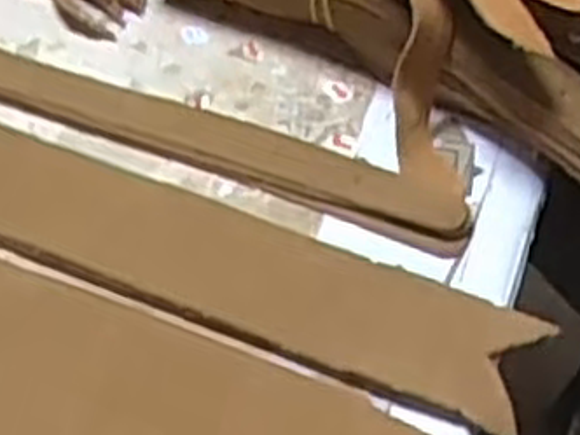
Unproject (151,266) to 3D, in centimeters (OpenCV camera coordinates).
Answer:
(-4.2, 1.5, 37.5)

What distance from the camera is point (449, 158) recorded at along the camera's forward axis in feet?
1.37

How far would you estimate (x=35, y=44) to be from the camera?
1.429ft

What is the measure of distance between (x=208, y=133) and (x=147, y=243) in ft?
0.15

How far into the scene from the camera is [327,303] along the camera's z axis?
374 mm

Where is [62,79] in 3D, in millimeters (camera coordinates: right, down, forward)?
(-78, -47, 416)

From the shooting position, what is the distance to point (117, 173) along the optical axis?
397 mm

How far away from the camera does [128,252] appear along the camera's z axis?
0.38 m

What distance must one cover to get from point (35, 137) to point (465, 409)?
0.17 m

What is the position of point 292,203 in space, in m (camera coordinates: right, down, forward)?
(0.001, -0.005, 0.400)

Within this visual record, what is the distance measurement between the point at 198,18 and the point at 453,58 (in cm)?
10.2

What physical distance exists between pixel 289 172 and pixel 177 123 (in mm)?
41

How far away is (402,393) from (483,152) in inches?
3.93

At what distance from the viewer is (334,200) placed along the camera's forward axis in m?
0.40

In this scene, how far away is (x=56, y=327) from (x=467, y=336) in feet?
0.40

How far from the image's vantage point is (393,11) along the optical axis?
389mm

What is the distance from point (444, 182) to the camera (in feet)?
1.32

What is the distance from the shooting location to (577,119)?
38.6 centimetres
